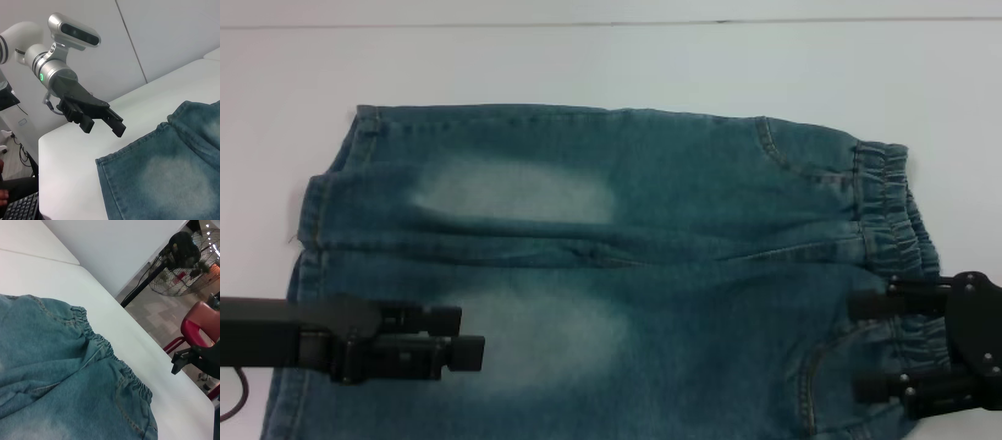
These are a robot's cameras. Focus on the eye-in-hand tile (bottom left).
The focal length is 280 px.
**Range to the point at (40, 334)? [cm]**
about 41.9 cm

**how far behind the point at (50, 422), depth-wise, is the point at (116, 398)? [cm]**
about 12.7 cm

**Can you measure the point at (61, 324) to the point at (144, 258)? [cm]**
about 48.8 cm

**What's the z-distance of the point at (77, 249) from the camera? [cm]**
about 93.3 cm

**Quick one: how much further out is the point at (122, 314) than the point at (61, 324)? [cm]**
about 33.2 cm

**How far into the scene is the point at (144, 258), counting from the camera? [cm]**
about 87.1 cm

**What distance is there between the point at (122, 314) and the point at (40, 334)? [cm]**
about 41.5 cm

